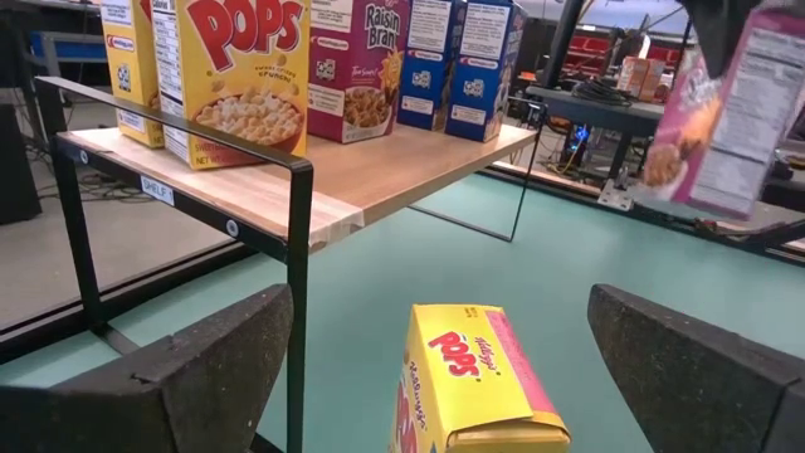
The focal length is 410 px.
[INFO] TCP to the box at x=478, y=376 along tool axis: 21mm
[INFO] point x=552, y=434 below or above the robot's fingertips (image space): Below
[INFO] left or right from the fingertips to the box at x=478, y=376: Right
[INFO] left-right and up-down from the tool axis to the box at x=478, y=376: 15mm to the right, 42mm down
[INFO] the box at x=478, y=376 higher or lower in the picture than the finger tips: Lower
